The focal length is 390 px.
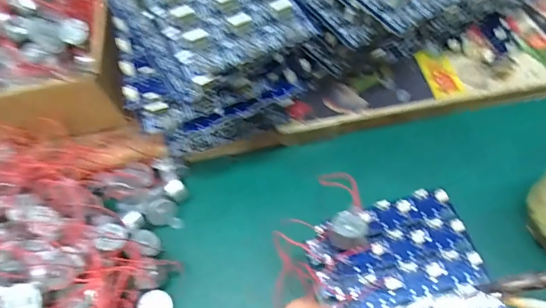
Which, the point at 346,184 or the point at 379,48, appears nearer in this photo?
the point at 346,184

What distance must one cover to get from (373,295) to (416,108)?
0.183 metres

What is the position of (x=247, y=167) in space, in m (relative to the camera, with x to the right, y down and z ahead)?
(-0.024, 0.013, 0.372)

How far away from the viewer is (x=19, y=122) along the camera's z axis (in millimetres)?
334

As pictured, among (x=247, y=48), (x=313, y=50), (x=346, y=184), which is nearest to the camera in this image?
(x=247, y=48)

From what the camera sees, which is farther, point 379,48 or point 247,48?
point 379,48

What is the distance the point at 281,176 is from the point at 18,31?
0.281m

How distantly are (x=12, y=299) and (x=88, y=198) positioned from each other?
0.096 meters

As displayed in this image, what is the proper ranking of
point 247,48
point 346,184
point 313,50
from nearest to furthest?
point 247,48, point 346,184, point 313,50

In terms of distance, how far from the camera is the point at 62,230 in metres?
0.302

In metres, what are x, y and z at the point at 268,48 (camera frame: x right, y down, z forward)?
(-0.003, -0.069, 0.259)

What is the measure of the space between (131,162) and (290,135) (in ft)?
0.469

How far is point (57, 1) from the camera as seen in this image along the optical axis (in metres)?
0.404

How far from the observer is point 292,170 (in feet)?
1.221

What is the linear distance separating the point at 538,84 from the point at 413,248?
219 mm

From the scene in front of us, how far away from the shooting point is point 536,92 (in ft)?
1.188

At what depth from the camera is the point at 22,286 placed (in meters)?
0.268

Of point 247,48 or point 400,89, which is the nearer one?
point 247,48

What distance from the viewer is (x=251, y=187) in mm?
368

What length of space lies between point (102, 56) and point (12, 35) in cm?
12.3

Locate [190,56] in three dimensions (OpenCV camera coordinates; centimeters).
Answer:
(-5.4, -6.3, 25.8)

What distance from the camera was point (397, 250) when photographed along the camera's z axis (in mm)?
268

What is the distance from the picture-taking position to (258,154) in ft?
1.229
